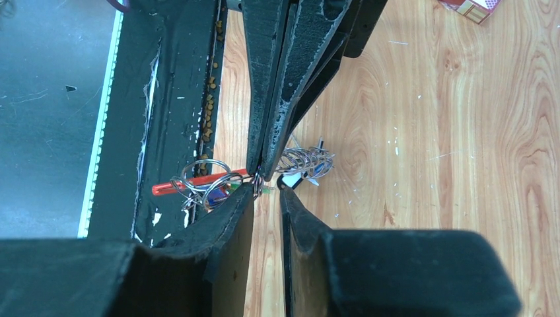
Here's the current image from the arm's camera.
[request] the depth at pixel x=199, y=229? Roughly is fine. Write numbers in words.
[reply] nine centimetres
[request] Find the distance between pixel x=102, y=157 and the camera. Roughly is fine. Write numbers in words.
[reply] thirty-four centimetres
[request] Camera-to-pixel x=328, y=98 range? Roughly is fine. Write numbers in words.
[reply] thirty-three centimetres
